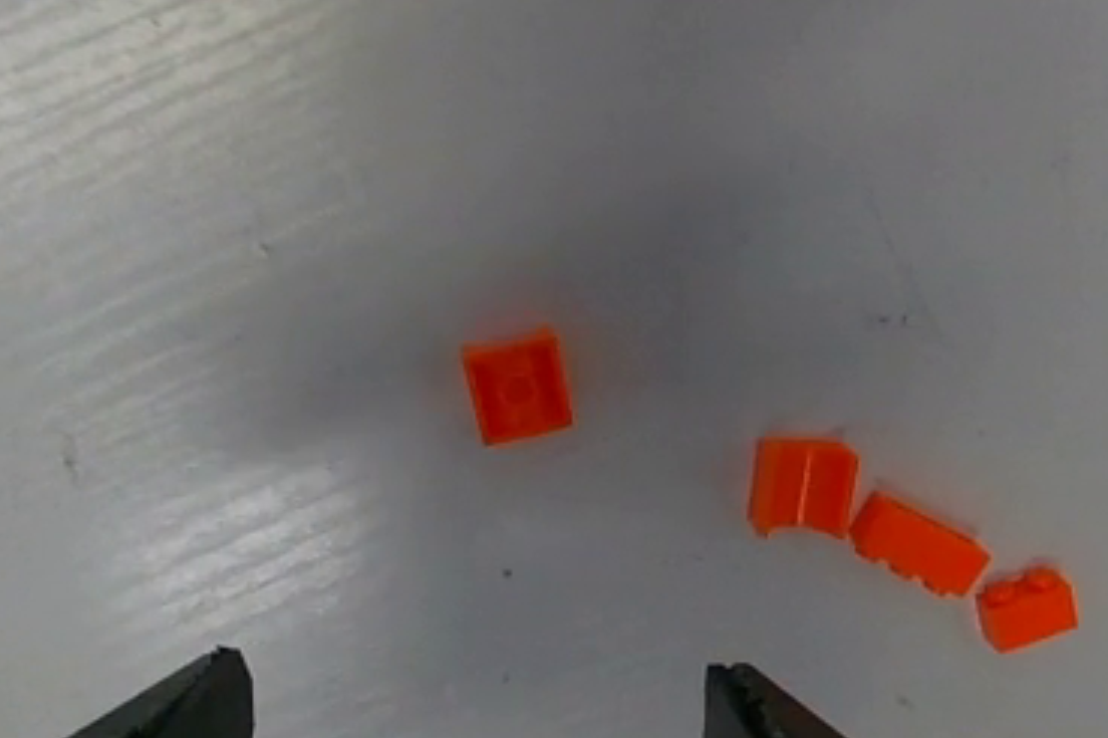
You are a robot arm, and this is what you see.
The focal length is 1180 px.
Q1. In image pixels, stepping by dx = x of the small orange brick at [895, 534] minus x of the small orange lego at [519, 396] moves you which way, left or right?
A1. right

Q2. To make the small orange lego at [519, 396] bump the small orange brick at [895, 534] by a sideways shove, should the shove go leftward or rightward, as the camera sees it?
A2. rightward

